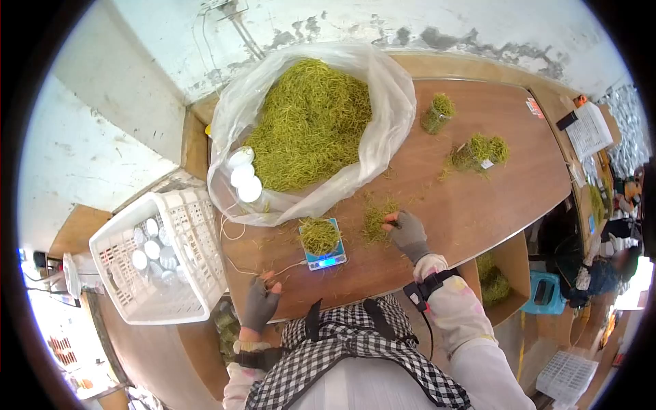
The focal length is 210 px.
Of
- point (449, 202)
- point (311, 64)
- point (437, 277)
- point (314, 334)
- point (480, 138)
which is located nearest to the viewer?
point (314, 334)

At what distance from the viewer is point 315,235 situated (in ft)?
1.427

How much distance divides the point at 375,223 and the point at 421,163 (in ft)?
0.841

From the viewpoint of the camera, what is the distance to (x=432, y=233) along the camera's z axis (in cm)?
60.2

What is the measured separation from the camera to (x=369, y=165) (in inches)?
20.97

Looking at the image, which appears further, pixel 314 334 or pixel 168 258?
pixel 168 258

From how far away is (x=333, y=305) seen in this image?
555mm

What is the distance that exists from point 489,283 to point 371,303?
4.083ft

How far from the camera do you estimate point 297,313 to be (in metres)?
0.549

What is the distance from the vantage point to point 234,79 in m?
0.448

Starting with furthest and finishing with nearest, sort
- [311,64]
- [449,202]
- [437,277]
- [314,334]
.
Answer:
[449,202] → [311,64] → [437,277] → [314,334]

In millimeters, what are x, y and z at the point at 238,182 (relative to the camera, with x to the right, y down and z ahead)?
(-307, -85, 590)

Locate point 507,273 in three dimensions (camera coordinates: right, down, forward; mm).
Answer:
(1209, 454, 1099)

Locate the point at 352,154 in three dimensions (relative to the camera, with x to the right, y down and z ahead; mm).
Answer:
(39, -163, 598)

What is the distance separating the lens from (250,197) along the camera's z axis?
596 mm

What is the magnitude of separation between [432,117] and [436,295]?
526 millimetres

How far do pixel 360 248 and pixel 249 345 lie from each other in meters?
0.383

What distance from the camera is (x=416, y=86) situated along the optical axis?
701 millimetres

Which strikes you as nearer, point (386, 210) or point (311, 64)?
point (311, 64)

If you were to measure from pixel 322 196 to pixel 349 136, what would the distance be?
9.36 inches

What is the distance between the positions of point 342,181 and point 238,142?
1.292ft

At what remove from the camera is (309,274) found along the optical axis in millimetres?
561

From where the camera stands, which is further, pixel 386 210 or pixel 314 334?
pixel 386 210
